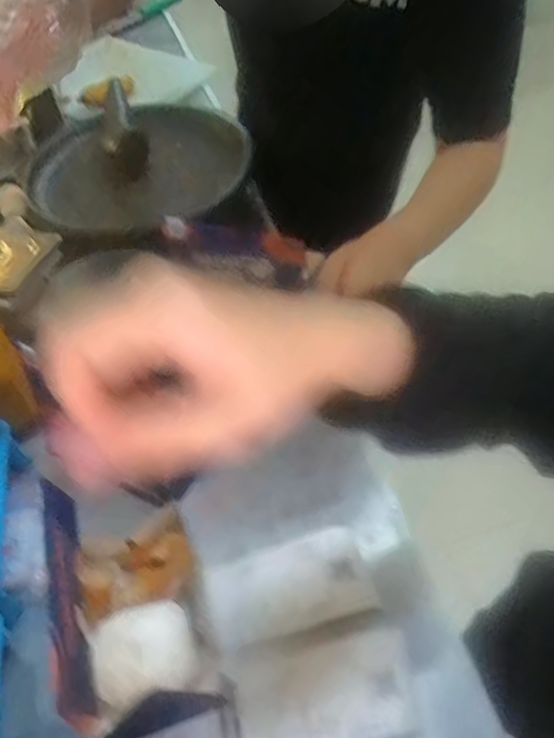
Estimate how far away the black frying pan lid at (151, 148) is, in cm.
90.6
